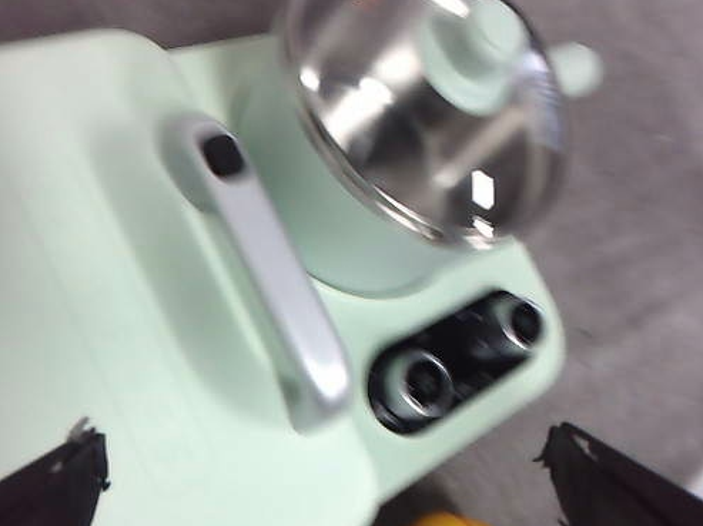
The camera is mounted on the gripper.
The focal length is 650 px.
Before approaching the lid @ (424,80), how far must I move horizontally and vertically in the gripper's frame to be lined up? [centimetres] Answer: right: 4.1 centimetres; up: 5.8 centimetres
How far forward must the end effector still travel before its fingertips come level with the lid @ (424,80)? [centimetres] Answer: 19.8 centimetres
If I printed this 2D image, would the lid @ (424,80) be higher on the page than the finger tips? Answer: yes
